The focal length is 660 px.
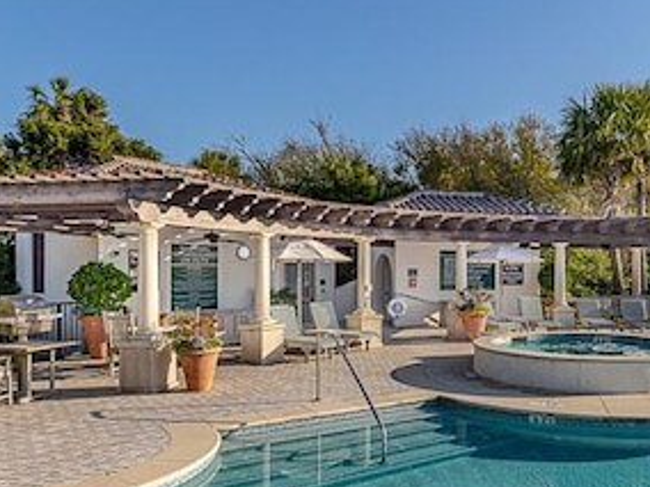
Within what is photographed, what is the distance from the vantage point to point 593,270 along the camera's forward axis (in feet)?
76.9

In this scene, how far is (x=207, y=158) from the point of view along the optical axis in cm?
3387

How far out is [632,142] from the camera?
61.1ft

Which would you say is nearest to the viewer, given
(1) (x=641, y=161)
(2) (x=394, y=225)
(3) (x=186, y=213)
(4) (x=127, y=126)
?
(3) (x=186, y=213)

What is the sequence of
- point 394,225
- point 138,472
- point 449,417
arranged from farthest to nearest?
point 394,225 → point 449,417 → point 138,472

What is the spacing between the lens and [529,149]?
30111 millimetres

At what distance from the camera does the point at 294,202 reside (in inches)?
494

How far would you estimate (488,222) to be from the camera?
1687cm

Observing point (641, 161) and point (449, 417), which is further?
point (641, 161)

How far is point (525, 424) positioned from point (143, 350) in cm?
577

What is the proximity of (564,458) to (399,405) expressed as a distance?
107 inches

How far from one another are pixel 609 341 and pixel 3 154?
21625 millimetres

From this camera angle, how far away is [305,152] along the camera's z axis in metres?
33.5

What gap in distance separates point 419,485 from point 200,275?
40.4 feet

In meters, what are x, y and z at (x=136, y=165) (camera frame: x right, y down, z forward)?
(-3.96, -1.66, 15.28)

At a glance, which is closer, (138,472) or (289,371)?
(138,472)

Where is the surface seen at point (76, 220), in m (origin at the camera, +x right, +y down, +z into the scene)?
(-4.32, -0.38, 12.73)

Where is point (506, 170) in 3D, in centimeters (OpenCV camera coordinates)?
(878, -350, 3046)

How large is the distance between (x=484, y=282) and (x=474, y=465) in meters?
14.4

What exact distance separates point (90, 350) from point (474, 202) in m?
12.8

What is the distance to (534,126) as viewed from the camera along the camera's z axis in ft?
99.9

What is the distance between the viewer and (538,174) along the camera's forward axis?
97.6 ft

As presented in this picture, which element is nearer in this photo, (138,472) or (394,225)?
(138,472)
